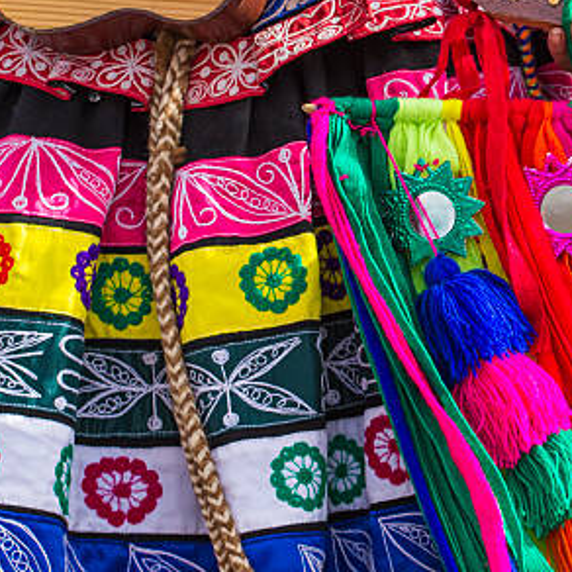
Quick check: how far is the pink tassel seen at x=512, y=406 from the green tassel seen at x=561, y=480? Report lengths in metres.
0.07
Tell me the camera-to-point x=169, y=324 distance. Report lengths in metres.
1.58
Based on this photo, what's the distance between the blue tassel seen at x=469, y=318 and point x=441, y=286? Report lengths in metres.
0.04
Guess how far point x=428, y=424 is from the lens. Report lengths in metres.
1.49
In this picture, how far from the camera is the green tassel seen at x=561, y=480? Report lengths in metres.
1.46
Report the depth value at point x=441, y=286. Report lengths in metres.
1.51
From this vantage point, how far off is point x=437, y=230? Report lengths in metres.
1.56
